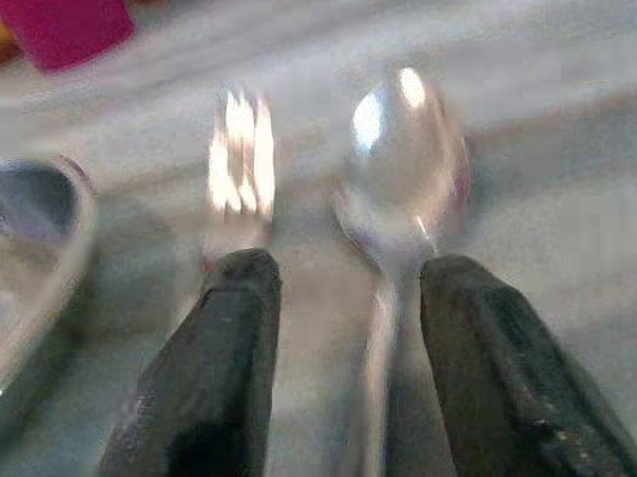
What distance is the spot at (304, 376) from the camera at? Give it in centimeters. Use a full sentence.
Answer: The spot at (304, 376) appears at a camera distance of 11.3cm.
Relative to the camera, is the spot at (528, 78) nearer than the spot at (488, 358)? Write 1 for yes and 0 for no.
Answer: 0
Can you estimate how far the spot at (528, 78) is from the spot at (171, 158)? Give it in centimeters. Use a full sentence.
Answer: The distance from the spot at (171, 158) to the spot at (528, 78) is 14.4cm.
